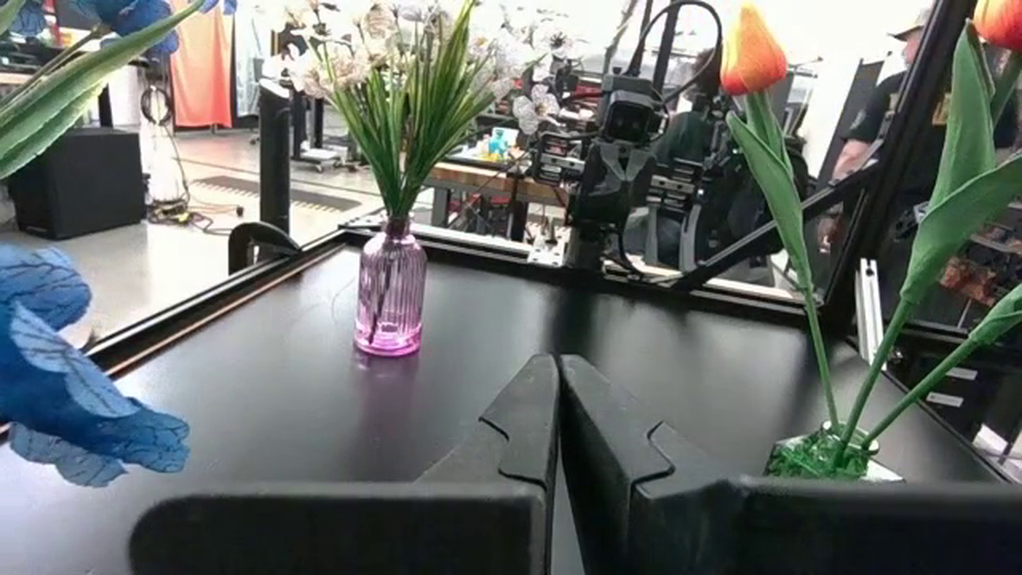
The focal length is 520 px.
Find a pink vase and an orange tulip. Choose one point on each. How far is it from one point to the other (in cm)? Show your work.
Pink vase: pixel (392, 272), depth ~ 46.0 cm
Orange tulip: pixel (754, 69), depth ~ 25.5 cm
Difference in the image plane ~ 24.7 cm
Depth difference = 46.0 - 25.5 = 20.5 cm
Total distance = sqrt(difference in the image plane**2 + depth difference**2) = sqrt(24.7**2 + 20.5**2) = 32.1 cm
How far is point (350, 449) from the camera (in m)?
0.35
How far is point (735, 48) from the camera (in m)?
0.26
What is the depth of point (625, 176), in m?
0.54
